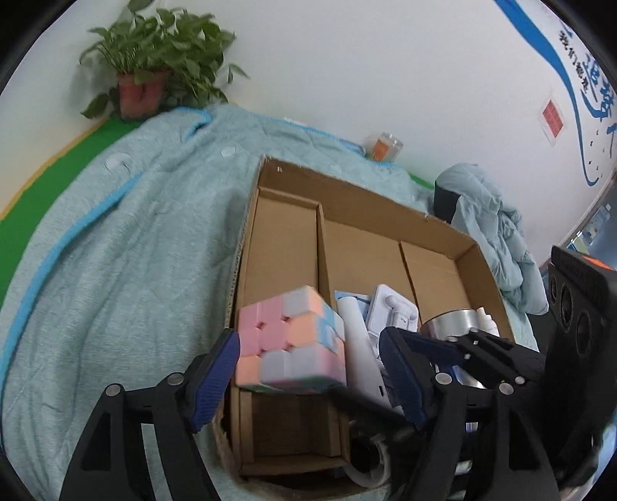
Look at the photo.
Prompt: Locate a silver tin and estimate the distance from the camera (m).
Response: 451,321, 0.27 metres

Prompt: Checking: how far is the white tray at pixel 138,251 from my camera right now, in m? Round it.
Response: I can't see the white tray here.

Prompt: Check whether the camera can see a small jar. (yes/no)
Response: Yes.

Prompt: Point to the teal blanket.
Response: 116,251

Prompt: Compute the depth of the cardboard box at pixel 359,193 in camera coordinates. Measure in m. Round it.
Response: 0.36 metres.

